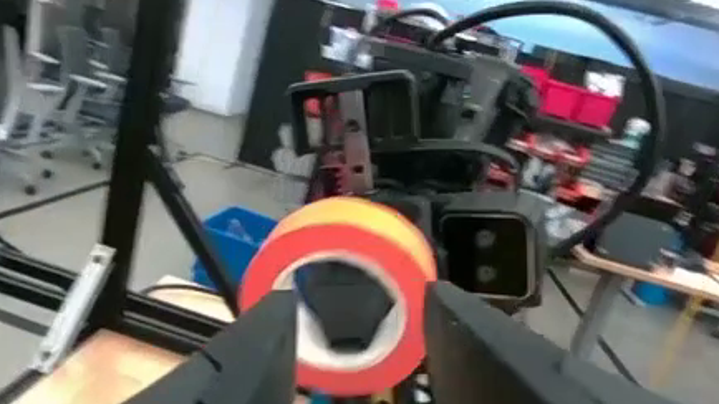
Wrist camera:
Prompt: From the wrist camera view, how far is the roll seen at 338,300 from the fingertips?
(1) 3.4 in
(2) 2.1 in
(3) 5.7 in
(4) 1.2 in
Response: 2

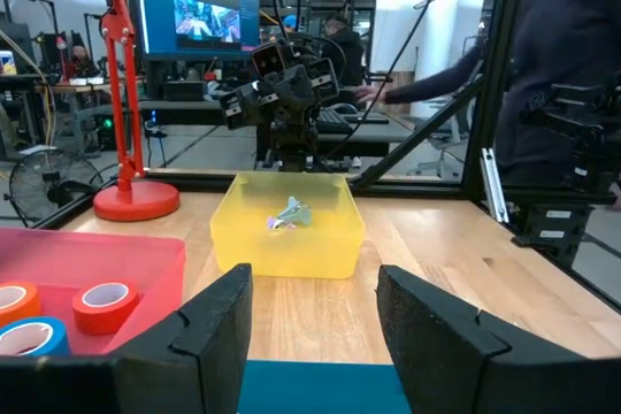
Prompt: From the wrist camera view, how far is the red tape roll seen at 104,300 from the fingertips?
(1) 21.4 in
(2) 13.1 in
Response: 2

